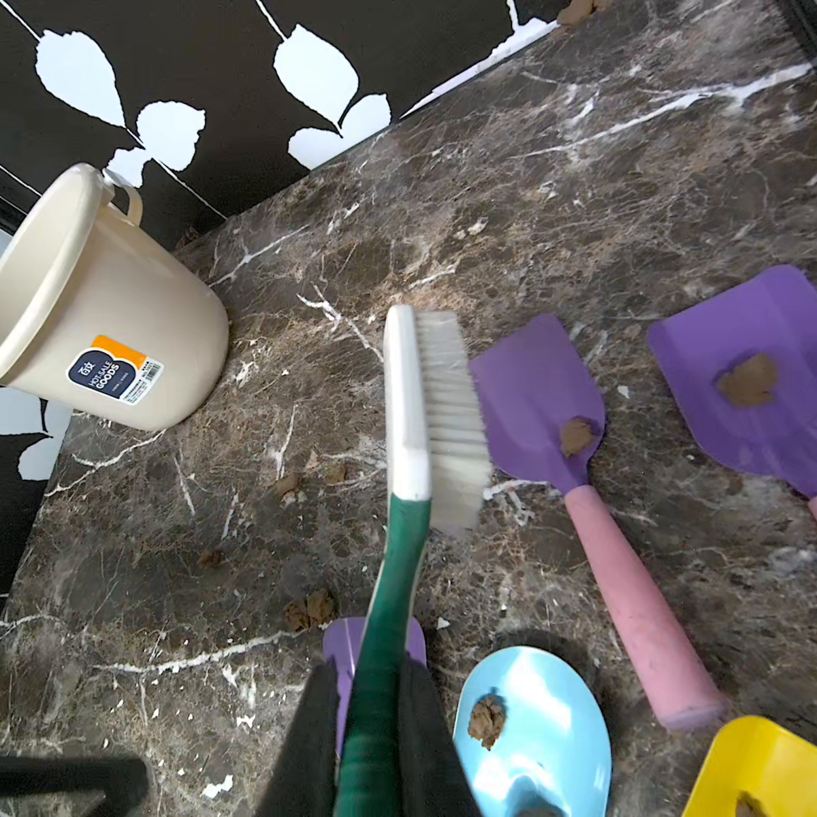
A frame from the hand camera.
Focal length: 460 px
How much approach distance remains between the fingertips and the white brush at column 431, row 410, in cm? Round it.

6 centimetres.

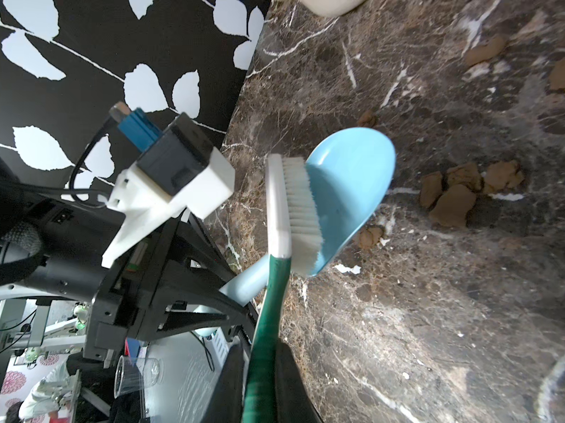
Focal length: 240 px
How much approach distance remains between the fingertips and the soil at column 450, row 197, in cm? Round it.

11 centimetres.

